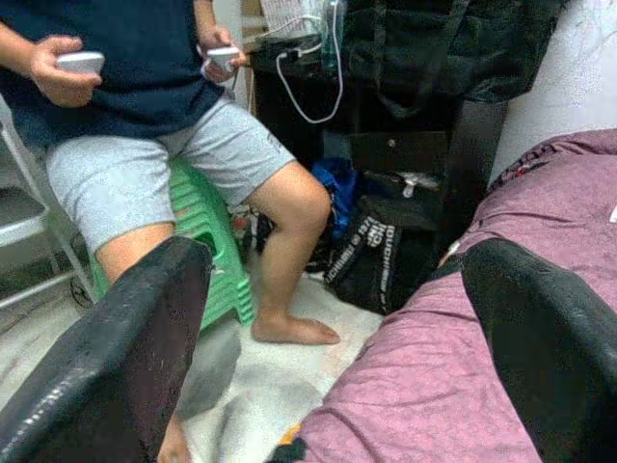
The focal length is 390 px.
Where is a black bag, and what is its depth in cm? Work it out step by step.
Pixel: (478, 50)
Edge pixels: (345, 58), (542, 58)
Size in pixels = 542 - 345 = 197 px
True size ≈ 43.2 cm
Distance from the camera = focal length × true size / size in pixels = 390 × 43.2 / 197 = 85.5 cm
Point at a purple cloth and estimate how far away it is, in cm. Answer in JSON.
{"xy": [420, 397], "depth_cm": 45.9}
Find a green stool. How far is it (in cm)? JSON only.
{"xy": [200, 209], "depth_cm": 92.1}
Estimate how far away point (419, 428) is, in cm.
42.1
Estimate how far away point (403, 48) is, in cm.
86.2
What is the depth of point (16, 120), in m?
0.667
